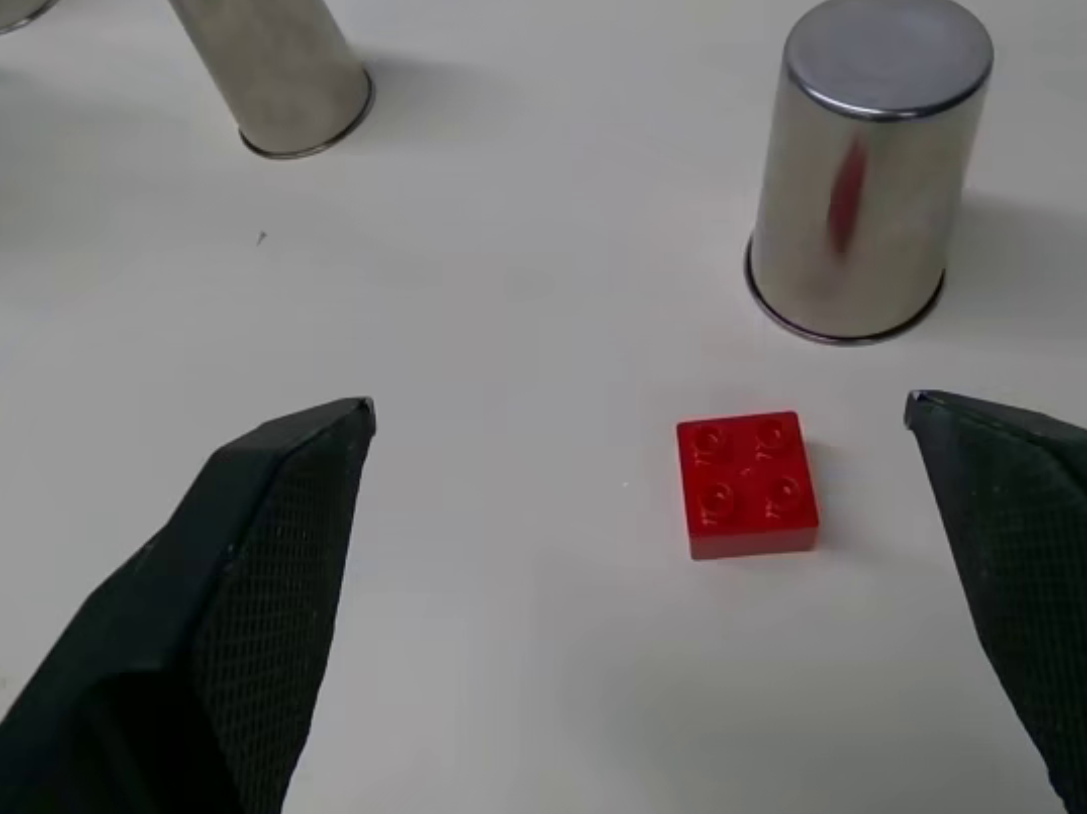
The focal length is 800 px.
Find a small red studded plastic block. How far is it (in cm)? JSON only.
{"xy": [748, 485], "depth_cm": 19.0}
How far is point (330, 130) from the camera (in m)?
0.311
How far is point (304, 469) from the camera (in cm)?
7.8
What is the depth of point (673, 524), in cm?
20.7
